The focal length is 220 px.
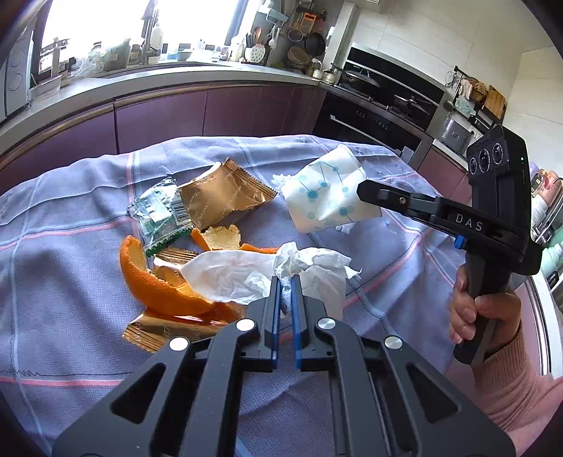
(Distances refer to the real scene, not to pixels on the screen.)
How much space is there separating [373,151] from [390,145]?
102.4cm

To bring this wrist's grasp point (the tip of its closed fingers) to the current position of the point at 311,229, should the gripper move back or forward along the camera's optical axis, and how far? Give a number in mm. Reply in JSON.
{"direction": "forward", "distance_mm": 62}

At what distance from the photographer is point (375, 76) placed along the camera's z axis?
1339 mm

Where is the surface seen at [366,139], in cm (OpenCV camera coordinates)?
(57.1, -61.1, 134.4)

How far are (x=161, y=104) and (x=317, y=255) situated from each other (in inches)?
24.55

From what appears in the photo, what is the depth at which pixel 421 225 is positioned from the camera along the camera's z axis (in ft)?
1.012

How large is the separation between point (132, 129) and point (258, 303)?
1.973ft

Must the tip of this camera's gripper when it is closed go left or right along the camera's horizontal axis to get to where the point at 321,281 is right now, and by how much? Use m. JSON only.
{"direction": "right", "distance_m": 0.023}

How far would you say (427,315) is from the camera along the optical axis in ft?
0.606

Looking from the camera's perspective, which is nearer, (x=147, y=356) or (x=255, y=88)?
(x=147, y=356)

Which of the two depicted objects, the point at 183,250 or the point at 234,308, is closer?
the point at 234,308

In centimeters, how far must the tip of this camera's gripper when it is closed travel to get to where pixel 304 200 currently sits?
8.2

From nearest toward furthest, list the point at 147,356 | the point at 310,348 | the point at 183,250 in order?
the point at 310,348 → the point at 147,356 → the point at 183,250

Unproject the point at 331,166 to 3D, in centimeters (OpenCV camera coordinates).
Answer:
(4.2, -5.4, 18.6)

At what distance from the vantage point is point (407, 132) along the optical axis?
3.898 feet

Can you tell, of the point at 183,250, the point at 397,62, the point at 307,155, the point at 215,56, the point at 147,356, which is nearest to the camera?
the point at 147,356

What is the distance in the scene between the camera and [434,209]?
117 millimetres

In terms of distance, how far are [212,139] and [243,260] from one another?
24.9cm

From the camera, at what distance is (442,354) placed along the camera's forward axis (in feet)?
0.493

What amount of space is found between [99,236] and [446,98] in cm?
213.3

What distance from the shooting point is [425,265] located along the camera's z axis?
242mm

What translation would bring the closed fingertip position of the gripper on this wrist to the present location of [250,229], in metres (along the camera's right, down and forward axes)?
(-0.033, -0.032, 0.081)

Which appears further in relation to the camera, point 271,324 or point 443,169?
point 443,169

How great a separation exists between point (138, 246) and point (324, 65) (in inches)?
81.28

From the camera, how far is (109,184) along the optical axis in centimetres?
18.5

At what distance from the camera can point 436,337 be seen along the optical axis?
0.544ft

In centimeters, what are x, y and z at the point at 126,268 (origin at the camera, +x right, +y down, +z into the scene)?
(-9.1, 2.4, 9.8)
